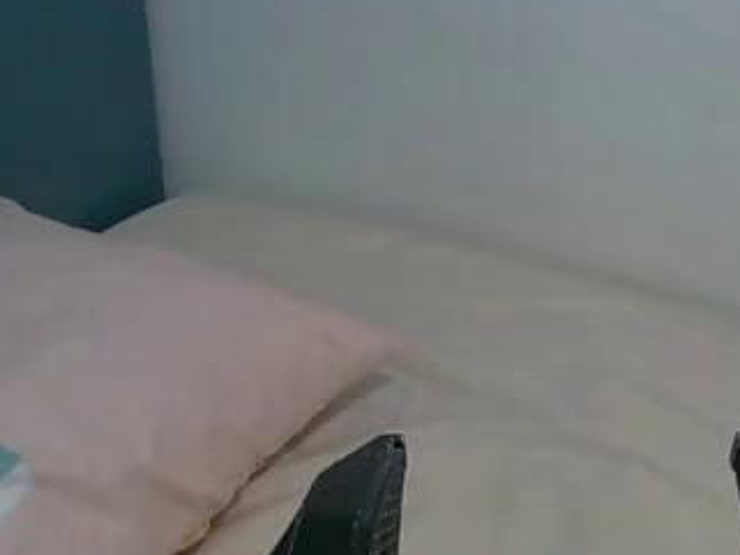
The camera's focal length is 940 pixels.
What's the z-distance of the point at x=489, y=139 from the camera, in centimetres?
About 85.1 cm

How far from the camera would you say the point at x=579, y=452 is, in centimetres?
About 64.0 cm

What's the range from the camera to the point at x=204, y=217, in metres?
About 0.934 m

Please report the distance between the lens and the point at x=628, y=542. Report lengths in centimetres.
About 56.4 cm

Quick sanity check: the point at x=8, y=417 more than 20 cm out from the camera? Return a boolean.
True

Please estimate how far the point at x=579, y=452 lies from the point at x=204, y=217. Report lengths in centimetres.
About 46.1 cm

